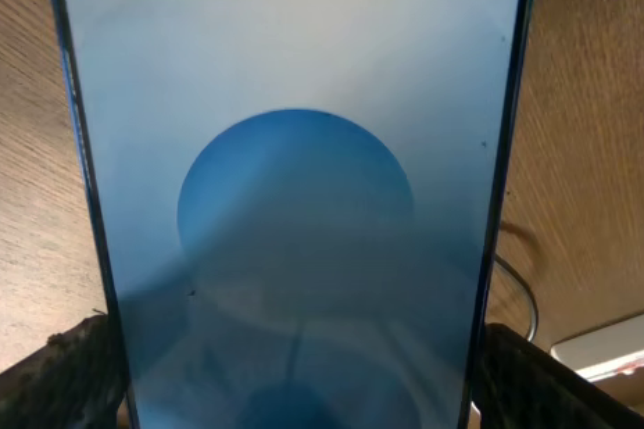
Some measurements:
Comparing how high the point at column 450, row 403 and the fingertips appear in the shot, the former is lower.
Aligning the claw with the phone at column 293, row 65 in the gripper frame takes 0 cm left and 6 cm up.
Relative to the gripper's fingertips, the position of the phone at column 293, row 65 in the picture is higher.
